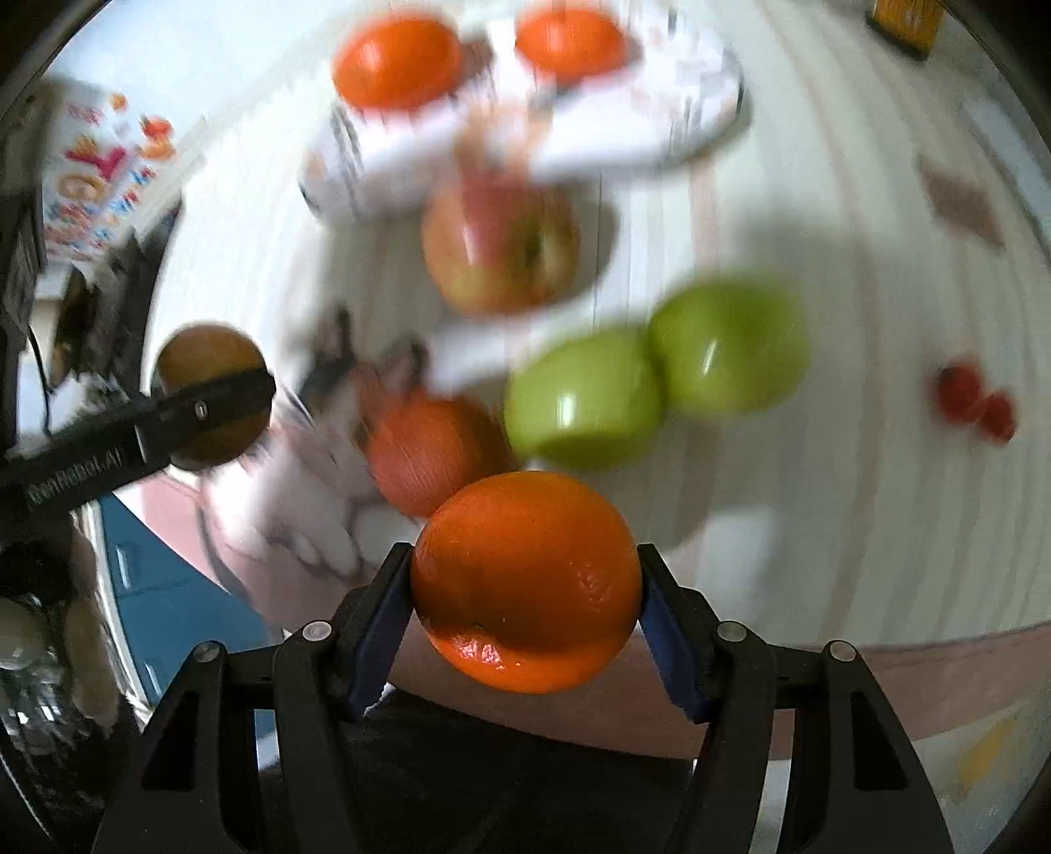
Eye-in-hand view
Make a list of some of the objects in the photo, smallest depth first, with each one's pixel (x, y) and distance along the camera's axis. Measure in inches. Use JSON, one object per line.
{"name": "green apple", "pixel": [738, 343], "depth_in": 4.1}
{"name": "green apple", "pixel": [595, 400], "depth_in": 4.7}
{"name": "red apple", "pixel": [494, 243], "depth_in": 4.9}

